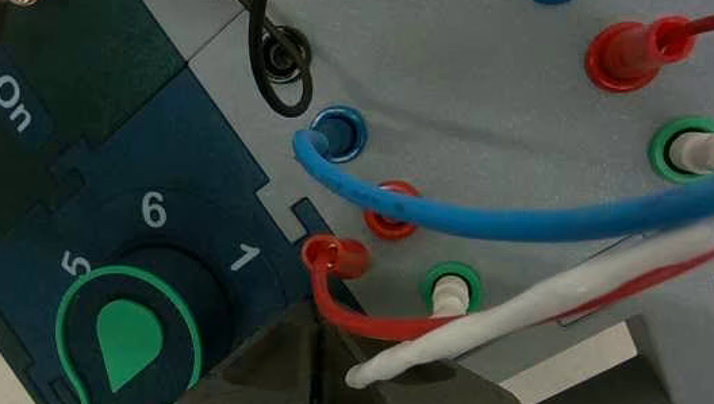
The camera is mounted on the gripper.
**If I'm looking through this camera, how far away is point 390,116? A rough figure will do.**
approximately 6in

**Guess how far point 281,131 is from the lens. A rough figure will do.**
approximately 6in

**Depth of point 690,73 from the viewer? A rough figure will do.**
approximately 5in

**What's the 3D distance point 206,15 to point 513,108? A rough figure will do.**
approximately 3in

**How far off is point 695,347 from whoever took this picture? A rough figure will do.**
approximately 6in

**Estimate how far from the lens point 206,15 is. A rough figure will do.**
approximately 6in

